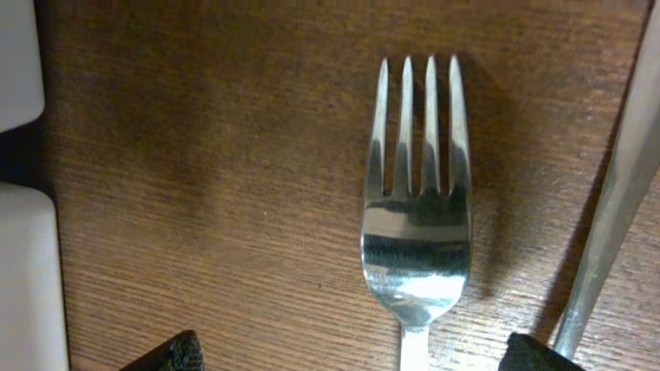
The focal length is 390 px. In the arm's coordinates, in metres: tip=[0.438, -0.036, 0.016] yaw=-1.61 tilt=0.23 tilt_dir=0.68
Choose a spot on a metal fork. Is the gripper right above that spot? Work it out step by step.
Metal fork: pixel (418, 255)
Spot straight below the gripper: (364, 304)
Error right in the picture: about 0.015 m
Error up in the picture: about 0.024 m
Picture right, in the arm's axes = (cos(yaw), sin(yaw)) = (cos(-1.61), sin(-1.61)) = (-0.039, -0.999)
Picture up, in the arm's axes = (-sin(yaw), cos(yaw)) = (0.999, -0.039)
Move = error right * picture right + error up * picture up = 0.015 * (-0.039, -0.999) + 0.024 * (0.999, -0.039) = (0.023, -0.016) m
New position = tip + move = (0.438, -0.036) + (0.023, -0.016) = (0.461, -0.052) m
Distance to move = sqrt(0.023^2 + (-0.016)^2) = 0.028 m
Lined up (within 0.02 m)? 0.028 >= 0.02, so no
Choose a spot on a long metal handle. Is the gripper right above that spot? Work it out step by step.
Long metal handle: pixel (622, 188)
Spot straight below the gripper: (364, 304)
Error right in the picture: about 0.066 m
Error up in the picture: about 0.039 m
Picture right, in the arm's axes = (cos(yaw), sin(yaw)) = (cos(-1.61), sin(-1.61)) = (-0.039, -0.999)
Picture up, in the arm's axes = (-sin(yaw), cos(yaw)) = (0.999, -0.039)
Move = error right * picture right + error up * picture up = 0.066 * (-0.039, -0.999) + 0.039 * (0.999, -0.039) = (0.036, -0.067) m
New position = tip + move = (0.438, -0.036) + (0.036, -0.067) = (0.474, -0.103) m
Distance to move = sqrt(0.036^2 + (-0.067)^2) = 0.076 m
Lined up (within 0.02 m)? 0.076 >= 0.02, so no
